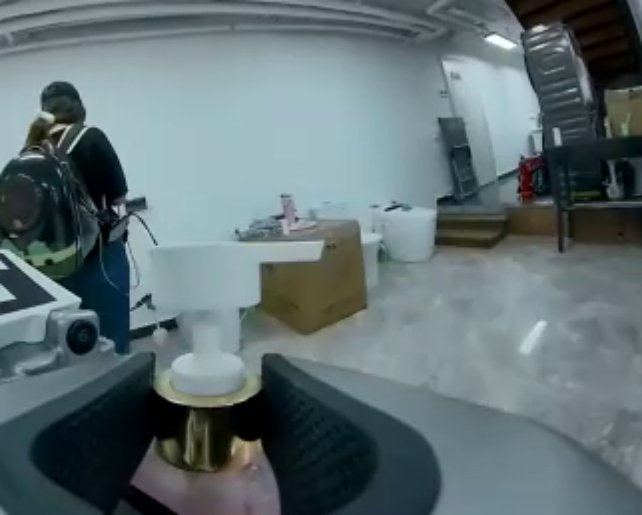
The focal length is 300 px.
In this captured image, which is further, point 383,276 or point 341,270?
point 383,276

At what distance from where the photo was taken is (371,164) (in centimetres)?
324.8

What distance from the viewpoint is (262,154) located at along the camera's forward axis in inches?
96.71

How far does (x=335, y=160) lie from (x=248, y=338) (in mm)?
1873

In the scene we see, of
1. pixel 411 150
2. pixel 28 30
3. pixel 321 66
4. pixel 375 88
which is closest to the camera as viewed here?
pixel 28 30

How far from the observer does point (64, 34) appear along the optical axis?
4.245 feet

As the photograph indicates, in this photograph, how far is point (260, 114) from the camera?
2394mm

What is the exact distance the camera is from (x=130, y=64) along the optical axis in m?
1.69

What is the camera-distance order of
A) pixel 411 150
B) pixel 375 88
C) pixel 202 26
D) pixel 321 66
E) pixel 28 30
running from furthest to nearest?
pixel 411 150 → pixel 375 88 → pixel 321 66 → pixel 202 26 → pixel 28 30

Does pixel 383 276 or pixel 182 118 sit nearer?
pixel 182 118

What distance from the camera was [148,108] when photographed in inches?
72.14

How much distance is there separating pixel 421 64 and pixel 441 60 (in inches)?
23.07

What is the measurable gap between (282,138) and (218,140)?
0.61 m

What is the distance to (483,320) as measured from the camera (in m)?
1.82

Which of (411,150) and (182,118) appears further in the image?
(411,150)

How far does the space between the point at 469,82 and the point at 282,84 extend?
3.64m

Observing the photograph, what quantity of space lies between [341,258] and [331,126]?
59.06 inches

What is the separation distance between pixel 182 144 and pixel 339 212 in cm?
151.5

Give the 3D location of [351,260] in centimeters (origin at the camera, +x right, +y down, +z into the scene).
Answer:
(20.9, 2.1, 212.6)

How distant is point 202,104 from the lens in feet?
6.82

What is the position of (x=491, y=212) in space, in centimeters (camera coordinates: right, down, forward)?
(188.8, -43.2, 334.8)

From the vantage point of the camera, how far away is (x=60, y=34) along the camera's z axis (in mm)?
1276

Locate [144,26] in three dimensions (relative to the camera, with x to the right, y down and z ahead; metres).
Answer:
(-1.242, -1.797, 1.632)
